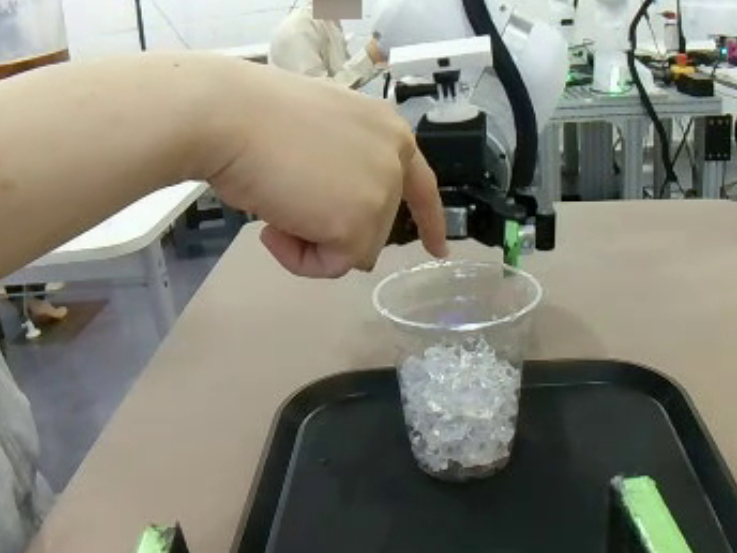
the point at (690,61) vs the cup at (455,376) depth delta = 212.5 cm
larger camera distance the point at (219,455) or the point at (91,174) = the point at (219,455)
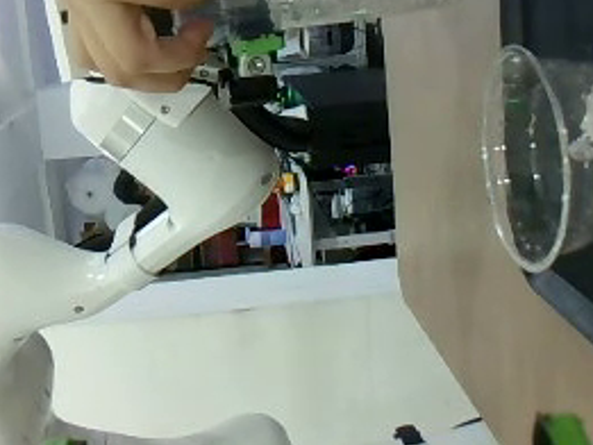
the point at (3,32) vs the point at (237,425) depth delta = 419.2 cm
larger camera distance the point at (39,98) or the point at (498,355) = the point at (39,98)
